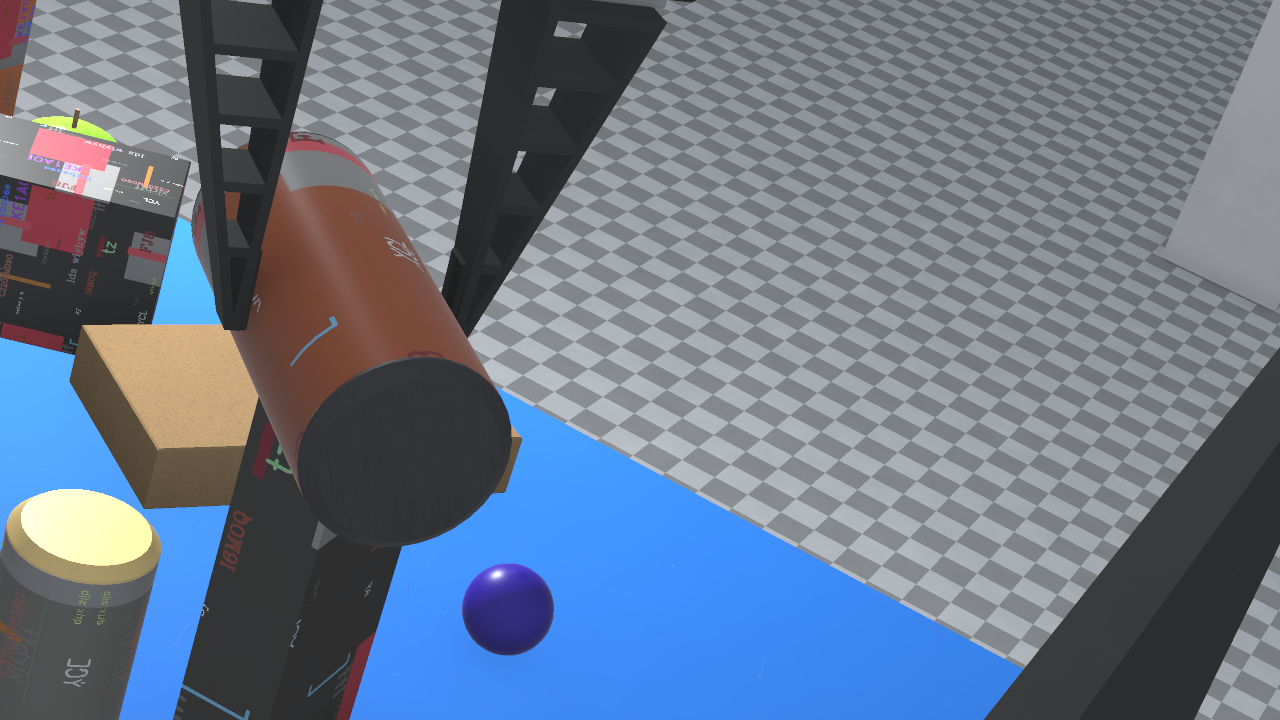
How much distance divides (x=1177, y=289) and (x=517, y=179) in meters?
2.939

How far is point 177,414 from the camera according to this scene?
118.9 cm

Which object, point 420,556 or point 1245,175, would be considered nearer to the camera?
point 420,556

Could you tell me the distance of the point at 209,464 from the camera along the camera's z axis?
1.178m

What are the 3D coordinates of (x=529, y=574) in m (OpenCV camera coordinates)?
(-0.047, 0.092, 1.148)

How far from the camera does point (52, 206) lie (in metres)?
1.230

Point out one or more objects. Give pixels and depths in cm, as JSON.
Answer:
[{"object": "ball", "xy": [508, 609], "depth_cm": 113.6}]

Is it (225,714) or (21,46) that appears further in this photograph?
(21,46)

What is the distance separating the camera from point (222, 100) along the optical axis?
0.643 meters

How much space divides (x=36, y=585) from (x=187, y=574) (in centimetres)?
24.6

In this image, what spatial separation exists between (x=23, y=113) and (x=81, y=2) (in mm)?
348

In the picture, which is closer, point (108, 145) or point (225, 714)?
point (225, 714)

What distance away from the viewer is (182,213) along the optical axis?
289.6 centimetres

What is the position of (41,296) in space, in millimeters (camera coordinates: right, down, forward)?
(-281, -30, 1253)

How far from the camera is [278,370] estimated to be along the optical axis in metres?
0.651

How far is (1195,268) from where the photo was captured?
3590 mm

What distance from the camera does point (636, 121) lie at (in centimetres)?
348.8

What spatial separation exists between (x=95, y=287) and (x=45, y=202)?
0.048 meters
